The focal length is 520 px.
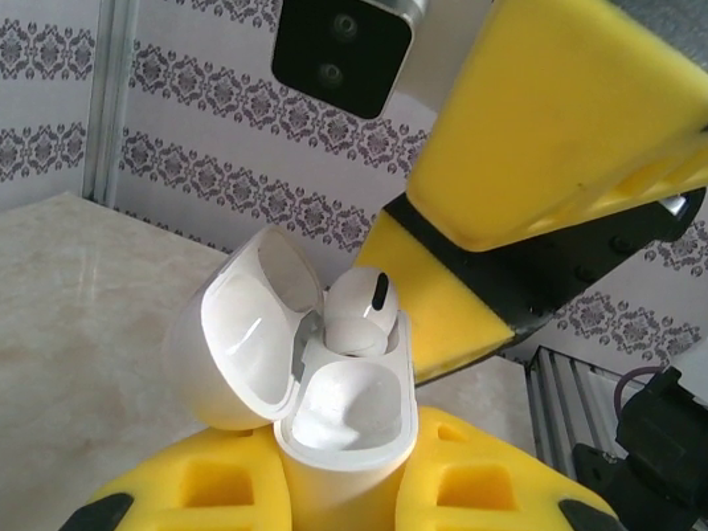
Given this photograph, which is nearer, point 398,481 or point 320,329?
point 398,481

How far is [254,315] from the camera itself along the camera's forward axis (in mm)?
84

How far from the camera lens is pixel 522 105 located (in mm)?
73

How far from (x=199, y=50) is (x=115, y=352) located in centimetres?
46.3

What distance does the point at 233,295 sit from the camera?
0.08 m

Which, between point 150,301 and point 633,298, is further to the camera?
point 633,298

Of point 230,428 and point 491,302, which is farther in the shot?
point 491,302

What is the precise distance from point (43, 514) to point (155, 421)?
0.352 feet

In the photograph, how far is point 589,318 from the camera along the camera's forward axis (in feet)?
2.39

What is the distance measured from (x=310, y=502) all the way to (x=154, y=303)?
548 mm

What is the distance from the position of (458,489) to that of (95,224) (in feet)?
2.42

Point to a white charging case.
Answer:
(346, 408)

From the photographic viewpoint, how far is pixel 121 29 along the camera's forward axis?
73.0 cm

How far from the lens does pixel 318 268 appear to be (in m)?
0.80

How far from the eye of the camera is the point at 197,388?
6.9 cm

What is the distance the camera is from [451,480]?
7.2 centimetres

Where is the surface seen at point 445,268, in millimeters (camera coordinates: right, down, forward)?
(29, 1, 167)

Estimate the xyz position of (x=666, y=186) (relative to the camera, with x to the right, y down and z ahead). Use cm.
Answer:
(5.3, -1.4, 8.9)
